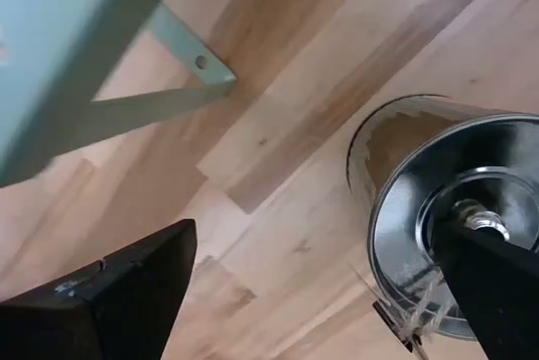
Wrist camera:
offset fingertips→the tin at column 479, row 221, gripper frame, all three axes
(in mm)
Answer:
right 47 mm, up 12 mm, back 10 mm
